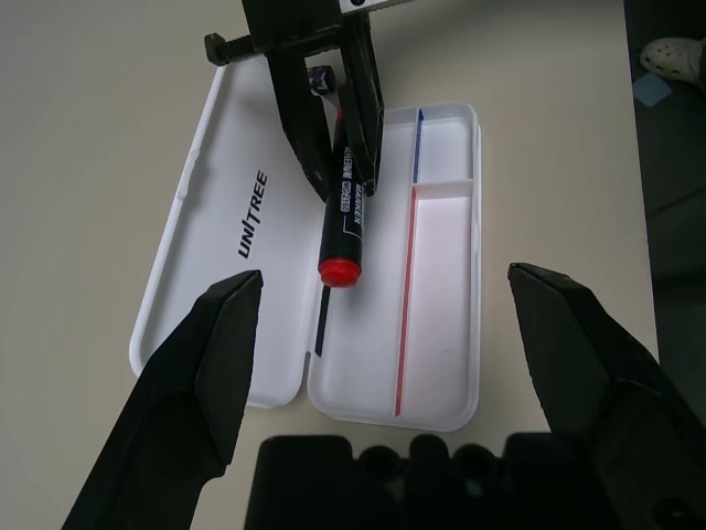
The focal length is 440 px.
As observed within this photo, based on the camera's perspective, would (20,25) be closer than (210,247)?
No

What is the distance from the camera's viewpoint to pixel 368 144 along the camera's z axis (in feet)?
0.69

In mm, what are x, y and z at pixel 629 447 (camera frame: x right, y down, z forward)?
(47, 31, 73)

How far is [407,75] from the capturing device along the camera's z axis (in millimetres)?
310

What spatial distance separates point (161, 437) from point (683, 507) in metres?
0.08

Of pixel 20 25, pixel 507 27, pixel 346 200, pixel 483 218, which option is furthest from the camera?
pixel 20 25

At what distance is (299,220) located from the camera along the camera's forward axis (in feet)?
0.85

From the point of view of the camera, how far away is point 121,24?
0.46 metres

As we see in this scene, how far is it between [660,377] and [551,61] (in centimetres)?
26.7

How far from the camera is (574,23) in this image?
0.28 metres

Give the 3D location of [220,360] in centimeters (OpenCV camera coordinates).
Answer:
(-2.8, 1.9, 9.0)

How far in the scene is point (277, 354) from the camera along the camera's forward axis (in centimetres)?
22.7

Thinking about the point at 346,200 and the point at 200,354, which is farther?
the point at 346,200

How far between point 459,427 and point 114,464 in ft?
0.57

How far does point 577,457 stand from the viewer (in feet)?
0.20

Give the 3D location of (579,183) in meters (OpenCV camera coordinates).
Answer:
(0.125, -0.047, 0.240)

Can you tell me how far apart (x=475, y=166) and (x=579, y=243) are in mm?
72

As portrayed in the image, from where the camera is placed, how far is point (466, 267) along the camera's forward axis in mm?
237

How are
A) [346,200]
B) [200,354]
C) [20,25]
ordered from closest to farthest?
[200,354], [346,200], [20,25]

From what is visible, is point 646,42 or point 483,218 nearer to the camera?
point 483,218

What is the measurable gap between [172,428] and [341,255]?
0.13 metres

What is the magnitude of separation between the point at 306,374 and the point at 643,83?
1232 mm

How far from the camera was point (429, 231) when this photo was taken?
0.829 ft
